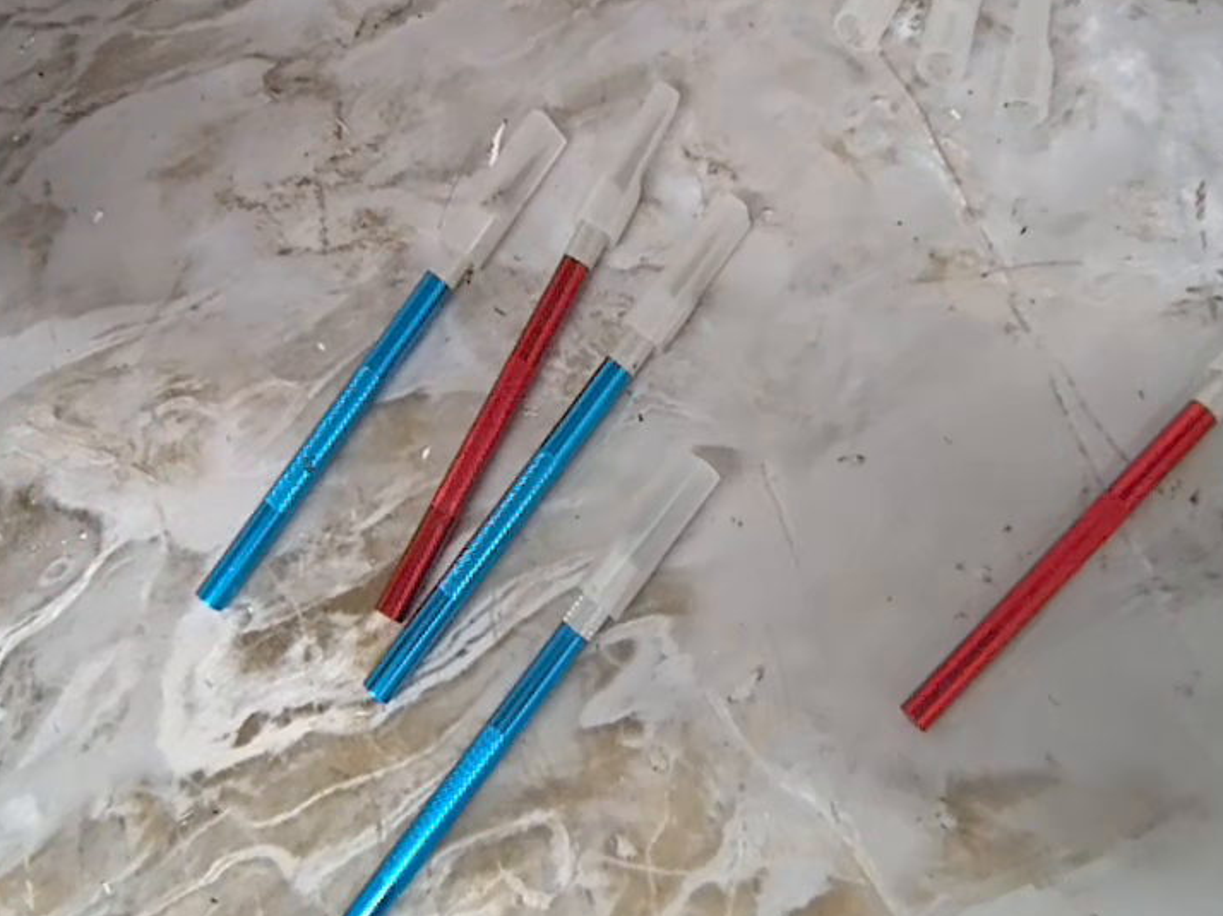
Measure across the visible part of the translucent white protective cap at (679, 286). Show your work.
Actual span ≈ 4.9 cm
Opposite edges: (622, 366), (742, 202)
Span in the image = √((742 − 622)² + (366 − 202)²) = 203 px
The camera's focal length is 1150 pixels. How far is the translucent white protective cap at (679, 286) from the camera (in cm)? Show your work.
Distance from the camera = focal length × actual span / span in the image = 1150 × 4.9 / 203 = 27.8 cm
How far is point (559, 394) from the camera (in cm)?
28.8
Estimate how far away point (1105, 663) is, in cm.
25.9
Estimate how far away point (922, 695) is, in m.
0.258
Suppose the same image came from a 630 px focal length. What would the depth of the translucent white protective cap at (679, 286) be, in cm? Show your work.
Distance from the camera = focal length × actual span / span in the image = 630 × 4.9 / 203 = 15.2 cm
